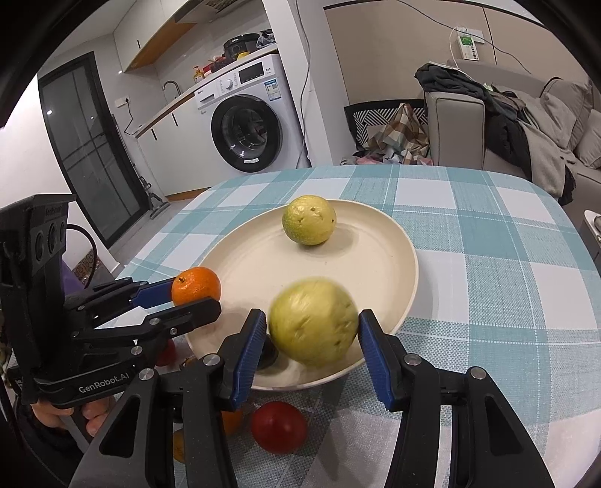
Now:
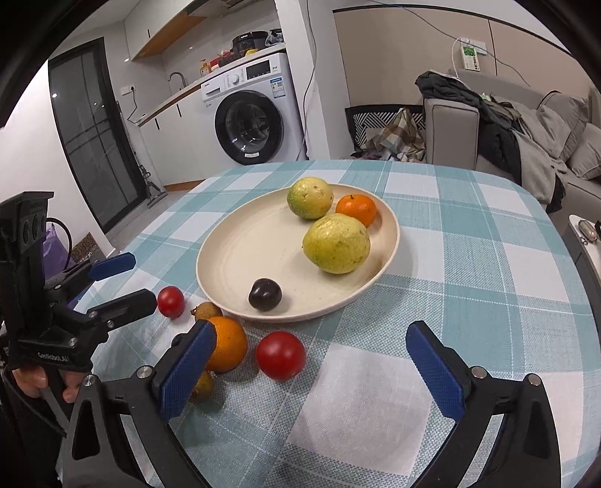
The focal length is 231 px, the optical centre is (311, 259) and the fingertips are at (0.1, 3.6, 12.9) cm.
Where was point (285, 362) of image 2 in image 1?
[283, 436]
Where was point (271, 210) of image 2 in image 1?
[265, 235]
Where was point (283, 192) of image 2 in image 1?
[278, 211]
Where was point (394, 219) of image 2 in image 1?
[408, 243]
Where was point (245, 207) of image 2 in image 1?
[237, 231]
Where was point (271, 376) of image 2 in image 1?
[268, 450]
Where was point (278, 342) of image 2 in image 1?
[275, 414]
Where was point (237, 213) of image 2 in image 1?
[229, 239]
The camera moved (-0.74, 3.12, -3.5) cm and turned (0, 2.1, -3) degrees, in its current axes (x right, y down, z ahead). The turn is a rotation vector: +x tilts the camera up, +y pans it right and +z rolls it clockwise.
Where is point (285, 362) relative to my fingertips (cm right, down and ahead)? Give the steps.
Match in image 1: (283, 436)
Lens distortion: too large to triangulate
Depth by eye: about 12.3 cm
Right of the camera: about -1.5 cm
Down from the camera: about 5.9 cm
From the fingertips = (right, down, depth) - fingertips = (-1.5, 5.9, 12.3) - (0.1, 3.6, 12.9) = (-1.6, 2.3, -0.6) cm
Between the fingers? no
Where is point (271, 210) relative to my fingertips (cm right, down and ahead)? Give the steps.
Match in image 1: (265, 235)
Lens distortion: small
Without the rotation = (265, 235) rotated by (0, -2.1, 3) degrees = (257, 232)
Shift in y = 232 - 210 = 22 px
Pixels from centre = 232 - 259 = -27 px
Depth = (focal length * move down - pixels from centre * move ahead) / shift = (231 * 3.12 - (-27) * (-3.5)) / 22 = (720.72 - 94.5) / 22 = 626.22 / 22 = 28.5 cm
Right of the camera: about -5.1 cm
Down from the camera: about -6.2 cm
From the fingertips = (right, down, depth) - fingertips = (-5.1, -6.2, 28.5) - (0.1, 3.6, 12.9) = (-5.2, -9.8, 15.6) cm
Between the fingers? no
